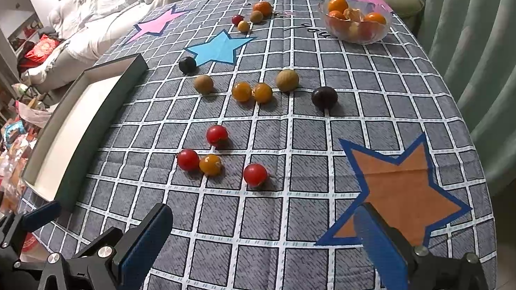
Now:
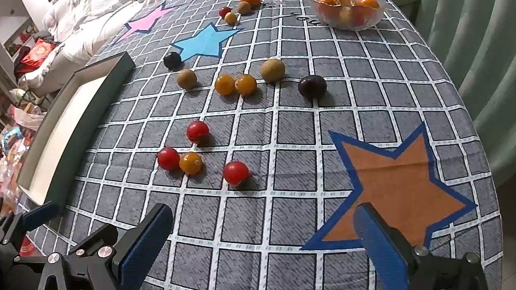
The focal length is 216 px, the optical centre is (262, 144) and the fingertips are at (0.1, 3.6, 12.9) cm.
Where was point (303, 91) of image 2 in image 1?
[315, 101]
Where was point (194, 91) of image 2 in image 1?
[211, 96]
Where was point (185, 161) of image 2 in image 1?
[206, 163]
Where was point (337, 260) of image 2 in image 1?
[347, 254]
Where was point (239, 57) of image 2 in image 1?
[254, 65]
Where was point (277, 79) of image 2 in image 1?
[291, 89]
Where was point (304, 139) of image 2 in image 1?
[317, 145]
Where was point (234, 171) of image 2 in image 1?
[254, 173]
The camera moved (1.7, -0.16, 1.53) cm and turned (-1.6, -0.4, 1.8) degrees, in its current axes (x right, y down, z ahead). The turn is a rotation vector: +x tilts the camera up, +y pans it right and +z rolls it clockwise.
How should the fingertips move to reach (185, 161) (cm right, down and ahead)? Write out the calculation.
Same point in image 1: (206, 163)
Lens distortion: too large to triangulate
Depth by eye ≈ 17.9 cm
Right of the camera ≈ -6.7 cm
Down from the camera ≈ 1.5 cm
From the fingertips = (right, down, depth) − fingertips = (-6.7, 1.5, 17.9) − (0.1, 3.6, 12.9) = (-6.8, -2.1, 5.0) cm
Between the fingers? no
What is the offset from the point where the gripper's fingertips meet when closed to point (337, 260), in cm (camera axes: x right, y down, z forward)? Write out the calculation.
Same point in image 1: (347, 254)
Lens distortion: too large to triangulate
Depth by eye ≈ 13.0 cm
Right of the camera ≈ 5.3 cm
Down from the camera ≈ 8.2 cm
From the fingertips = (right, down, depth) − fingertips = (5.3, 8.2, 13.0) − (0.1, 3.6, 12.9) = (5.2, 4.6, 0.1) cm
Between the fingers? no
